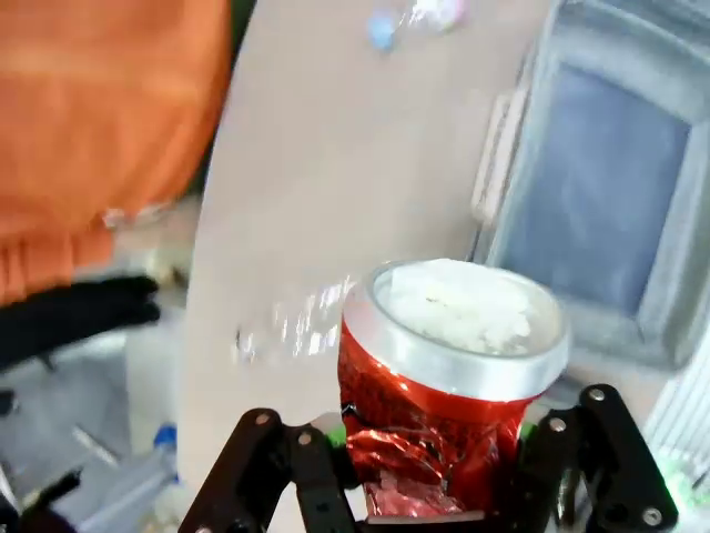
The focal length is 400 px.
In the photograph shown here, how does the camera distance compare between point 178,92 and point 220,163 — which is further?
point 220,163

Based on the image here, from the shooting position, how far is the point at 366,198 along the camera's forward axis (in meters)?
0.414

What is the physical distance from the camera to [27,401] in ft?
5.054

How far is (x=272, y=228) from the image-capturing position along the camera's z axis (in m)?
0.450

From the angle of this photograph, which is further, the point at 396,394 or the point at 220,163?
the point at 220,163

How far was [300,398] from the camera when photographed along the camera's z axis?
1.576 ft

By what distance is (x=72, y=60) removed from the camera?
26.2 cm

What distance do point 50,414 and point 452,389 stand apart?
237.4 centimetres

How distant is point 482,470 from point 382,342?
0.044 meters

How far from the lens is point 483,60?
0.352m

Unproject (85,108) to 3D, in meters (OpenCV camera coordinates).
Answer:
(-0.258, -0.158, 0.303)

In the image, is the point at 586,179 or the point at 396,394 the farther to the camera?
the point at 586,179

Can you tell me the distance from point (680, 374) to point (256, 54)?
54.9cm

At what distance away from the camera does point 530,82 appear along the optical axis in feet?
0.867

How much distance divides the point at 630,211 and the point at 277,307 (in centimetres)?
40.1

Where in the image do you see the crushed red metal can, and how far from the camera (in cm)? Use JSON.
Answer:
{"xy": [444, 379], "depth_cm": 9.3}

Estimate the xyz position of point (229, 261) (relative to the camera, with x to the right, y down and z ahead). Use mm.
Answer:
(-153, -13, 473)

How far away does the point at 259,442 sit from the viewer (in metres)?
0.104
